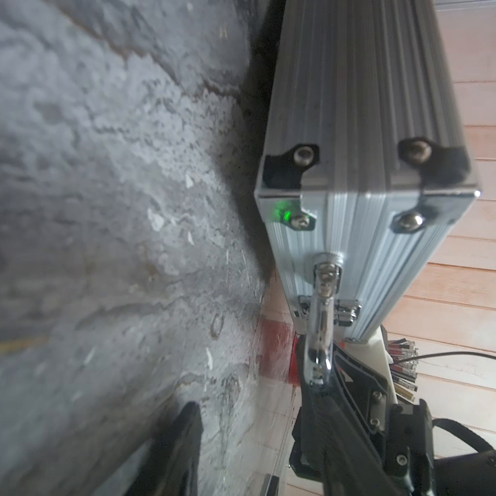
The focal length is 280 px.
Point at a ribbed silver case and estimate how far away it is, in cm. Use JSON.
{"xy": [362, 87], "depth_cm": 9.9}
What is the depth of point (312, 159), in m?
0.090
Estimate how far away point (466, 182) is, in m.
0.077
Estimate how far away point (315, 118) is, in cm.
9.7
